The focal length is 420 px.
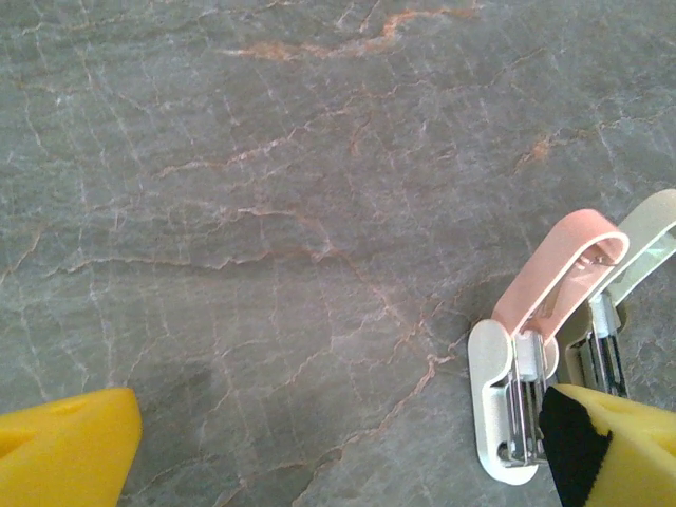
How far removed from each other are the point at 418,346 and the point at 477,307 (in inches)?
1.53

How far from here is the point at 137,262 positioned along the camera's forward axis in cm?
15.0

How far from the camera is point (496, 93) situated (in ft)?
0.816

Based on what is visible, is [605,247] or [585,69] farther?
[585,69]

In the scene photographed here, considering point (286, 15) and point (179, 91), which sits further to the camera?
point (286, 15)

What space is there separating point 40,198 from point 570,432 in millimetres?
173

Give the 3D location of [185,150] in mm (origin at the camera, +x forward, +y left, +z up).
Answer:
(169, 60, 43)

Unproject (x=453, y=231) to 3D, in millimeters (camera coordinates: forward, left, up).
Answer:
(206, -60, 11)

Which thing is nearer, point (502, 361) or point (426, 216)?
point (502, 361)

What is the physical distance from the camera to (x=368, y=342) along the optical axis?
172 millimetres

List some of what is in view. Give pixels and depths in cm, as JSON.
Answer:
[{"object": "pink-topped stapler", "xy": [555, 280], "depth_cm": 15.0}, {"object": "pale-topped stapler", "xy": [655, 226], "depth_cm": 16.1}]

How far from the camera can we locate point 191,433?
0.461ft

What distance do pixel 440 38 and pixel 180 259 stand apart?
7.86 inches

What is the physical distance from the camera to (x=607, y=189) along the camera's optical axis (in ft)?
0.850

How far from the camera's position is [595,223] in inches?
5.67

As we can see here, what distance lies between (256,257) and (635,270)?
16.8cm

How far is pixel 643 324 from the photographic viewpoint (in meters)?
0.234

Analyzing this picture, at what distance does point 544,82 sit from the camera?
26.9 centimetres
